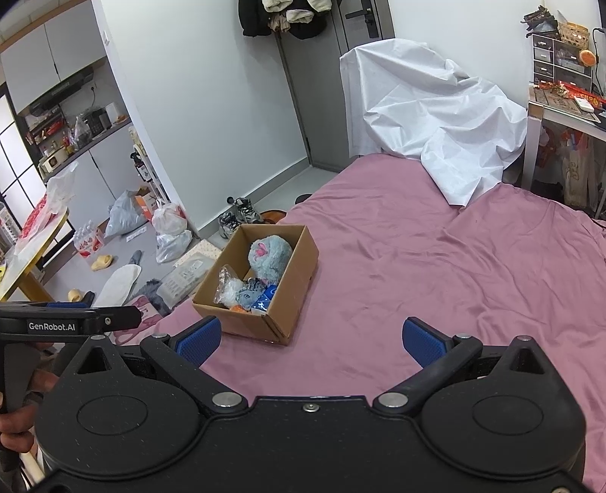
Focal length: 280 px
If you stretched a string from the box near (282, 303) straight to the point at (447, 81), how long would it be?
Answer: The real-world distance between the box near (282, 303) and the point at (447, 81) is approximately 875 mm.
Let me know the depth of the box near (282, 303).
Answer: The camera sees the box near (282, 303) at a depth of 413 mm.
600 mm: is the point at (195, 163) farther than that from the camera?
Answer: yes
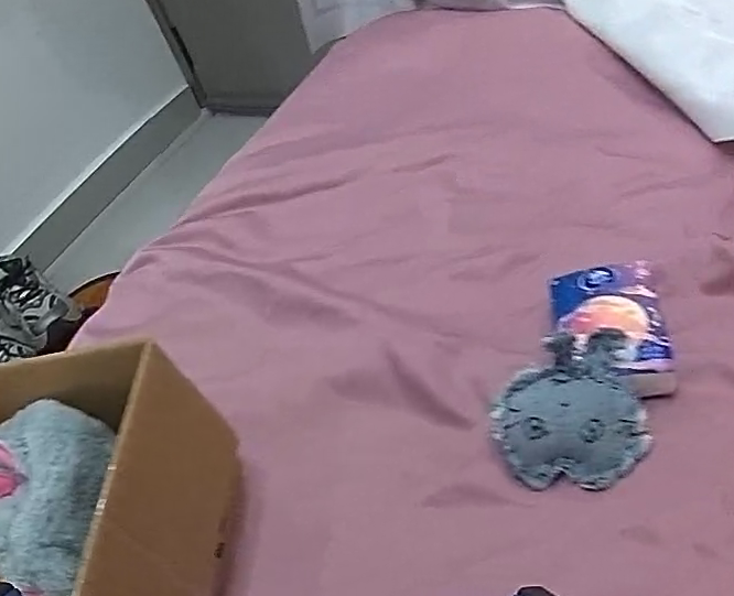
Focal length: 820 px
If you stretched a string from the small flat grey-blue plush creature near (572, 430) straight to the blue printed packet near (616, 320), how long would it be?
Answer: The real-world distance between the small flat grey-blue plush creature near (572, 430) and the blue printed packet near (616, 320) is approximately 61 mm.
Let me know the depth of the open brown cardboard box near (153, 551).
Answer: The camera sees the open brown cardboard box near (153, 551) at a depth of 286 mm.
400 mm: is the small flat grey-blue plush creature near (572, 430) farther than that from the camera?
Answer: no
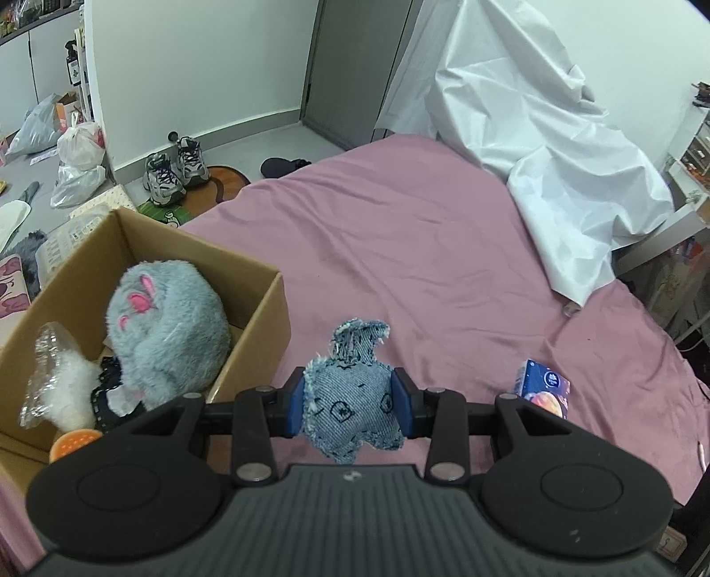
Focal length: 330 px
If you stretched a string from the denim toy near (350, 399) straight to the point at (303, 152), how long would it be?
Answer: The real-world distance between the denim toy near (350, 399) and the point at (303, 152) is approximately 1301 mm.
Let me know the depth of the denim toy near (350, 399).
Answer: The camera sees the denim toy near (350, 399) at a depth of 131 mm.
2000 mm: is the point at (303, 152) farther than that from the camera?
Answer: no
